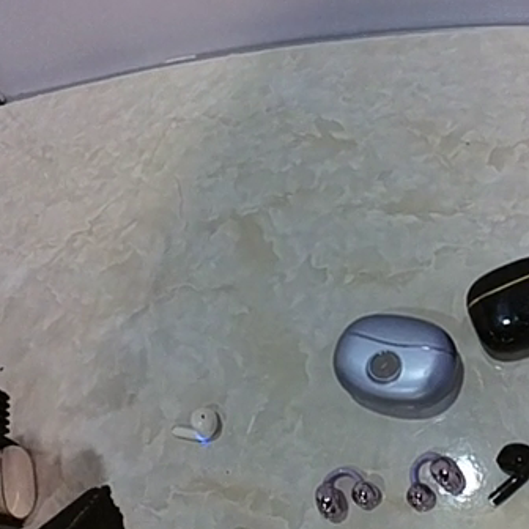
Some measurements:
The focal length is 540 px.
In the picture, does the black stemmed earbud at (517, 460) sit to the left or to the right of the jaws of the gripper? Right
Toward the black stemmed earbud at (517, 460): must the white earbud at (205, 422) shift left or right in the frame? Right
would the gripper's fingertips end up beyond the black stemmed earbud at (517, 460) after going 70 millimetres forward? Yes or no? No
